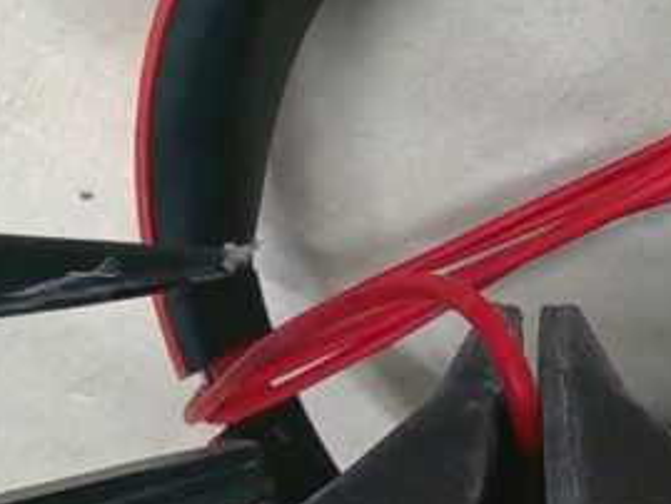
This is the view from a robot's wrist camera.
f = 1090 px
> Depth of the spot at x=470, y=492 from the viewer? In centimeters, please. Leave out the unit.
8.3
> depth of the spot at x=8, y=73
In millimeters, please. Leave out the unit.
260
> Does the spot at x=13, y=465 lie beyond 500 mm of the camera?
no
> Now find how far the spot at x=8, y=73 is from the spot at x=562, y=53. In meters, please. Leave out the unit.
0.126
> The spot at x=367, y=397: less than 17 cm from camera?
no
